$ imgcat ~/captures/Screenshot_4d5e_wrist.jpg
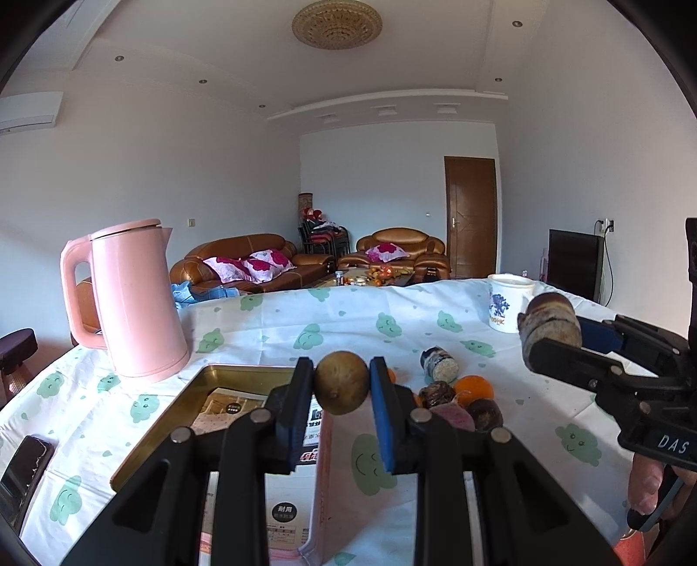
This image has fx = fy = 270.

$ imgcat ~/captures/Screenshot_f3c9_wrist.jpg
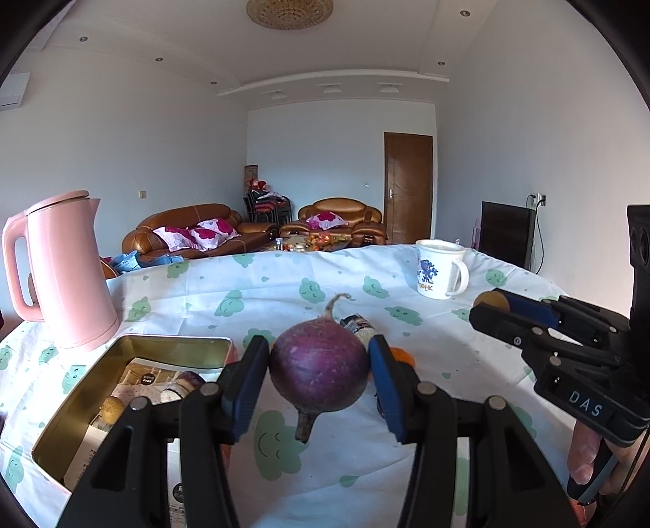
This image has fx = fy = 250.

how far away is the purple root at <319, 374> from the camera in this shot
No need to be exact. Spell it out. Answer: Ten centimetres.
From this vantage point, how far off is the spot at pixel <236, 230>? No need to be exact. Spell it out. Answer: Three hundred thirty-five centimetres.
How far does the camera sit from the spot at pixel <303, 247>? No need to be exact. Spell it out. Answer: Two hundred eight centimetres.
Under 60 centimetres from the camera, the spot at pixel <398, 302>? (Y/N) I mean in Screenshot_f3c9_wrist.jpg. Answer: Y.
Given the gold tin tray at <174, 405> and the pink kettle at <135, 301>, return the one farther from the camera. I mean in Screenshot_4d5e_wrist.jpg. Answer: The pink kettle.
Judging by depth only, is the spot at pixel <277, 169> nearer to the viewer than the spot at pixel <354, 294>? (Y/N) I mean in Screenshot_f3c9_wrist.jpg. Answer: N.
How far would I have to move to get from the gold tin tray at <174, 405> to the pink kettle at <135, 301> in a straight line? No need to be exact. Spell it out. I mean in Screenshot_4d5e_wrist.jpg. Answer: Eighteen centimetres.
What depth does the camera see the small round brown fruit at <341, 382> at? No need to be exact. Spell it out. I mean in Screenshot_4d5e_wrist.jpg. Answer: Eleven centimetres.
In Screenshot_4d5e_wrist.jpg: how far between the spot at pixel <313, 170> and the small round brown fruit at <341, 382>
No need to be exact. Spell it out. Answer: Four hundred ninety-five centimetres.
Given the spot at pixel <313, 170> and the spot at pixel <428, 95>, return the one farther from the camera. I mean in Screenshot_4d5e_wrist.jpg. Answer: The spot at pixel <313, 170>.
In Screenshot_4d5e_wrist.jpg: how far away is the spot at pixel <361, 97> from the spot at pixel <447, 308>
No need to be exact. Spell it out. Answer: Three hundred eighty-three centimetres.
